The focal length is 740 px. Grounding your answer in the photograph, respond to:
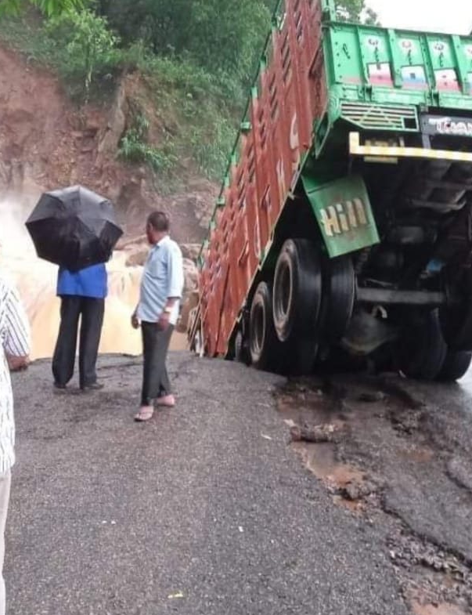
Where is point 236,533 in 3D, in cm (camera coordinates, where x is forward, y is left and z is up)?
(366, 0, -112)

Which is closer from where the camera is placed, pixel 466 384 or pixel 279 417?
pixel 279 417

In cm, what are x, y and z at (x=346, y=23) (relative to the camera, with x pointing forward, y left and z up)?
(561, -83, 213)

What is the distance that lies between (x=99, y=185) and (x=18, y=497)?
63.0 ft

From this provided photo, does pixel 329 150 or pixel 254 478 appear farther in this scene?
pixel 329 150

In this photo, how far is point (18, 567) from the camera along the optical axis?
3222mm

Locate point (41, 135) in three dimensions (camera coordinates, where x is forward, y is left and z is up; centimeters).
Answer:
(2345, 615, 540)

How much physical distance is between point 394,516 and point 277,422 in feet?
5.83

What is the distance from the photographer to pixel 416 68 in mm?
5612

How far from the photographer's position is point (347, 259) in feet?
21.0

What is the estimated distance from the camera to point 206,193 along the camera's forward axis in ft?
72.6

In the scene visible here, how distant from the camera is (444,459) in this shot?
5233 mm

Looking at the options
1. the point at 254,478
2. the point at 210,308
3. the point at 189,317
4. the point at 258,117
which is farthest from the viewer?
the point at 189,317

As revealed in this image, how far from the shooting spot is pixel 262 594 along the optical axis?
122 inches

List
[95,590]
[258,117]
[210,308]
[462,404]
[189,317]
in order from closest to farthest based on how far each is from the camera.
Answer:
[95,590] → [462,404] → [258,117] → [210,308] → [189,317]

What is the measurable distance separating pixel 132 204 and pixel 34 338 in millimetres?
9819

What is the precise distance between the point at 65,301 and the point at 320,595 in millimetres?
3922

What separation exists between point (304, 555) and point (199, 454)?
144 cm

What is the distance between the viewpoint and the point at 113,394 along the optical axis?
647 centimetres

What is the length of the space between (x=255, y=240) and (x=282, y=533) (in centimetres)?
453

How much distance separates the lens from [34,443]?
503 cm

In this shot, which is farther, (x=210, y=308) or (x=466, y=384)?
(x=210, y=308)

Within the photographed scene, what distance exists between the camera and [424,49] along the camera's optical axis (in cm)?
570
